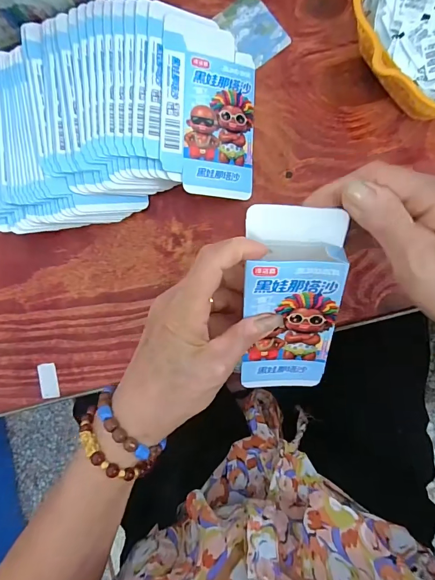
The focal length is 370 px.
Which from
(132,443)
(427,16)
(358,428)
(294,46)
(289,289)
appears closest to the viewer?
(132,443)

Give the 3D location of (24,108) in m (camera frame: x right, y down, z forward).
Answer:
(-0.163, -0.153, 0.311)

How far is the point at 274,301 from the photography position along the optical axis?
25.4 centimetres

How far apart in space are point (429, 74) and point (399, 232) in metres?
0.19

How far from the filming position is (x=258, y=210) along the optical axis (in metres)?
0.24

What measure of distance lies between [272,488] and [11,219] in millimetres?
322

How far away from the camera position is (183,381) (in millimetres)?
227

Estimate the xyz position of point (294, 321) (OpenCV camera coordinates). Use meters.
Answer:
(0.055, 0.023, 0.265)

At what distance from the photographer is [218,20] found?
0.34 metres

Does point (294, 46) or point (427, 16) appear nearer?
point (427, 16)

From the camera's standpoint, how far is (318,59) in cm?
33.4

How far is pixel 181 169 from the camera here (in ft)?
1.03

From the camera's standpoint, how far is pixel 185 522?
293 mm

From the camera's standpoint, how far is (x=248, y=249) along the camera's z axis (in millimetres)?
232

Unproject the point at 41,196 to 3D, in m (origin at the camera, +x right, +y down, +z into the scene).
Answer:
(-0.148, -0.079, 0.310)

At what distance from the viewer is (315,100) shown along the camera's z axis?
0.34 metres

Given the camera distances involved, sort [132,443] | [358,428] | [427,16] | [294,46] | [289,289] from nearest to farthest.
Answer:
[132,443] < [289,289] < [427,16] < [294,46] < [358,428]

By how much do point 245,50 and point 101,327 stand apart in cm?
28.7

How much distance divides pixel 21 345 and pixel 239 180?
0.25m

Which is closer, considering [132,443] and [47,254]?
[132,443]

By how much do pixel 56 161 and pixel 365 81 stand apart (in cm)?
27.8

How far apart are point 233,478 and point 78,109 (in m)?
0.34

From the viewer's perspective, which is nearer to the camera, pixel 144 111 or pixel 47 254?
pixel 144 111
